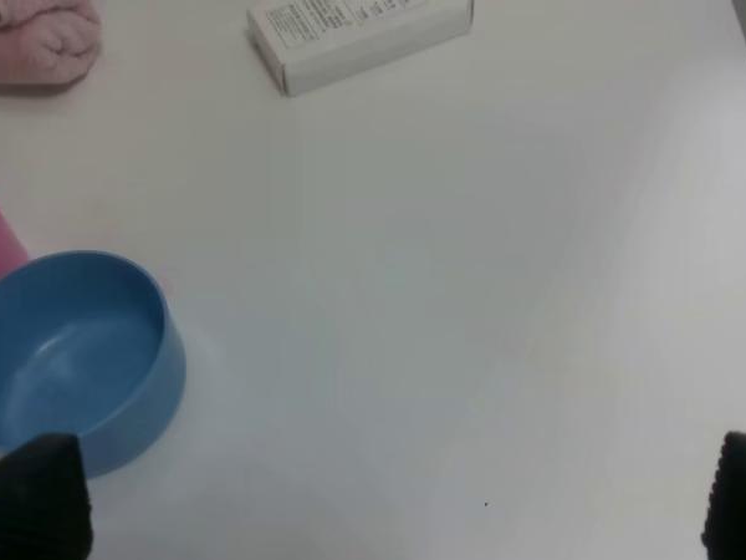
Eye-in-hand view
From the fingertips, the distance to the blue bowl @ <73, 355> comes to thirty-six centimetres.
